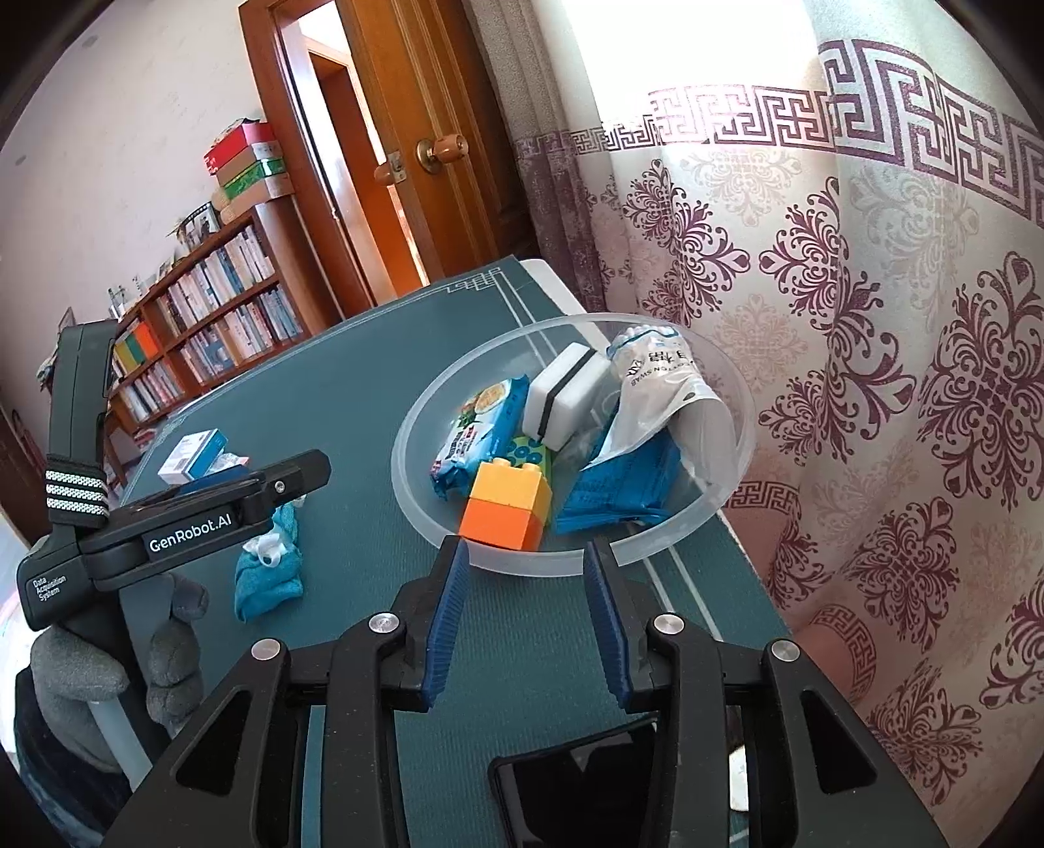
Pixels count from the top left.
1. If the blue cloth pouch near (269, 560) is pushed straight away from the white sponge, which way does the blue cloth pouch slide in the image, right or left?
left
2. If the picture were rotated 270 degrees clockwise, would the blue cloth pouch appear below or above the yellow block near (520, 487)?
below
